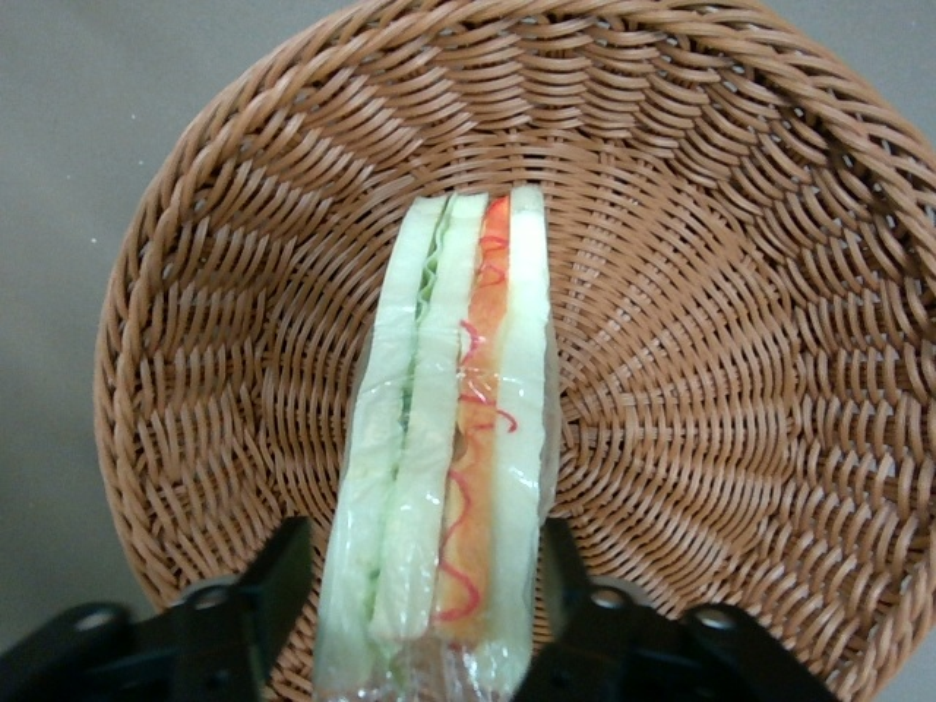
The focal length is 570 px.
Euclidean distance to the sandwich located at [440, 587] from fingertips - 3.9 cm
